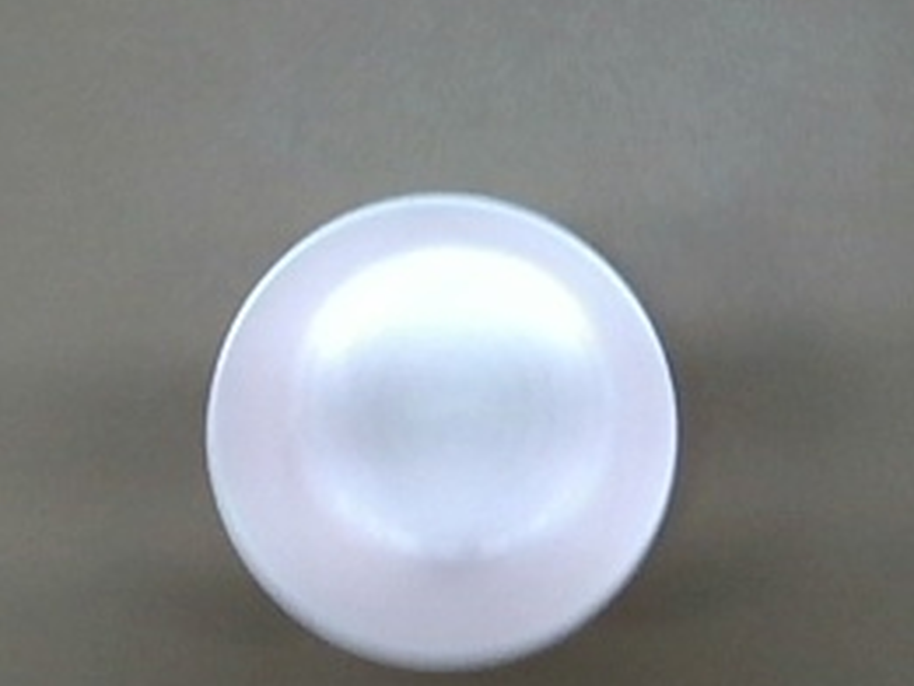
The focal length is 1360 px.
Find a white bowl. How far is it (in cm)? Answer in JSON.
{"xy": [446, 397], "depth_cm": 38.7}
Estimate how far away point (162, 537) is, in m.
0.395
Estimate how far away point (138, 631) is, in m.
0.395
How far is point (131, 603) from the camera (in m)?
0.396
